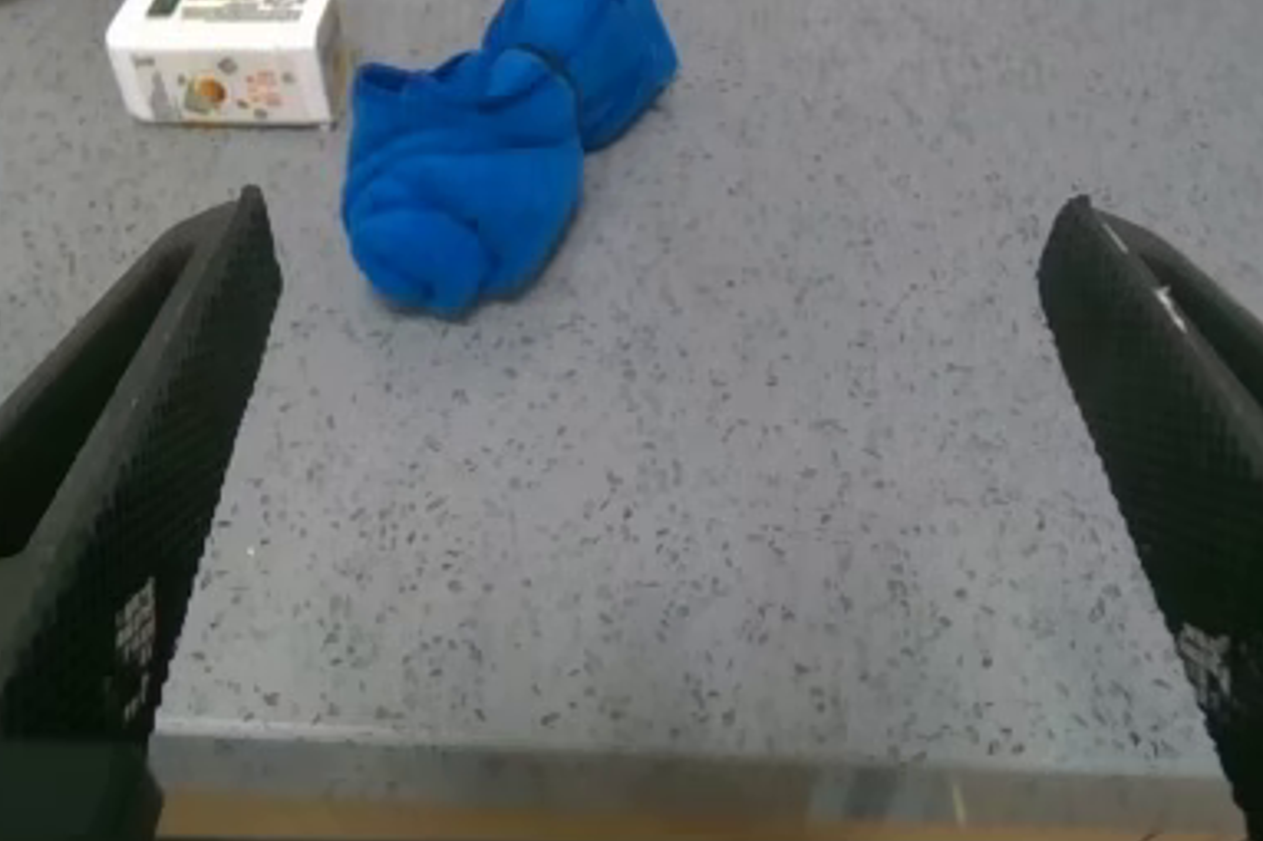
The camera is 10.0 inches above the work surface.
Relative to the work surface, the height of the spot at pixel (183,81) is 0.9 inches.
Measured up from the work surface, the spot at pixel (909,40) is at 0.0 inches.
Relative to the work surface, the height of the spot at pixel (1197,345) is 7.3 inches.
